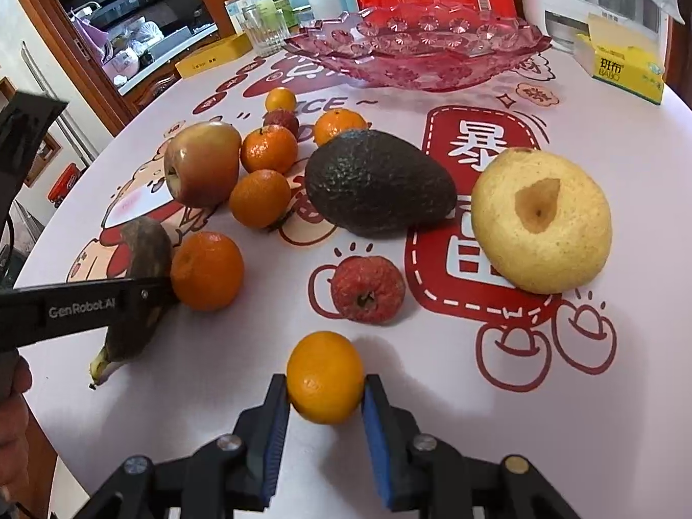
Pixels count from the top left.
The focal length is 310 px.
Question: Width of the small red fruit at <367, 288> please. Tell me briefly.
Answer: Probably around 3.3 cm.

Question: What depth does the camera see the small red fruit at <367, 288> at? Tell me briefly.
Answer: I'd estimate 13.0 cm.

Question: ok so the dark avocado at <378, 183> and the yellow pear at <541, 221>, which one is further away from the camera in this shot
Tell me briefly.
Answer: That's the dark avocado.

